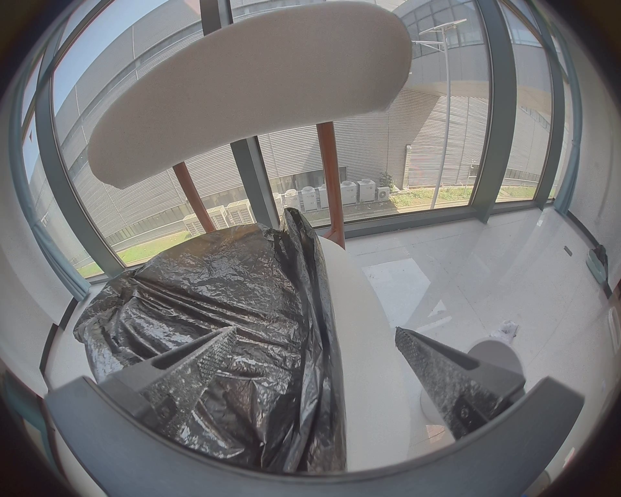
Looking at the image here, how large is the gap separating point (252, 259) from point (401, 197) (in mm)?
968

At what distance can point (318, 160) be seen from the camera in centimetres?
72.5

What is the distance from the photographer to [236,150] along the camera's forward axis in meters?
0.510

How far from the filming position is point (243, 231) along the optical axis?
0.224 m

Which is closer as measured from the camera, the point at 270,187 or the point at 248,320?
the point at 248,320

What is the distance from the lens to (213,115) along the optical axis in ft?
0.484

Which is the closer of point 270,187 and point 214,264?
point 214,264

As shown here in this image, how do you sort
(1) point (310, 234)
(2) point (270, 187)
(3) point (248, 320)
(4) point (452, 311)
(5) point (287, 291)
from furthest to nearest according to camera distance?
(2) point (270, 187), (4) point (452, 311), (1) point (310, 234), (5) point (287, 291), (3) point (248, 320)

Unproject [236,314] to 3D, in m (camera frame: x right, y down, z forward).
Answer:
(-0.071, 0.064, 0.149)

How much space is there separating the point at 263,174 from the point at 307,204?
270mm

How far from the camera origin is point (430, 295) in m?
0.613

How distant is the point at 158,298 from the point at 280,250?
16.0 cm

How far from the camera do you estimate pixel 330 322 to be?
13.6 centimetres

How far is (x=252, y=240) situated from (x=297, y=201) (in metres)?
0.668

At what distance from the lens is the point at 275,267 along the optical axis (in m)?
0.196

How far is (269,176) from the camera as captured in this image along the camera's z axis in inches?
29.03

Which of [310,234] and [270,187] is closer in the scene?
[310,234]

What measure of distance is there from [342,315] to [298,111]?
0.231m

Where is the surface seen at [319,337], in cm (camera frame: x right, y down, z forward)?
(0.8, 7.1, 12.7)

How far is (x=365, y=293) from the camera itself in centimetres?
19.7

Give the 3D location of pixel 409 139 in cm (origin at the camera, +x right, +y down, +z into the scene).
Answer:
(50.0, -55.1, 67.5)

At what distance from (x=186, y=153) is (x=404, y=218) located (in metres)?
1.060

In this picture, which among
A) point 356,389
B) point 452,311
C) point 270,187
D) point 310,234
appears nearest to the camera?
point 356,389
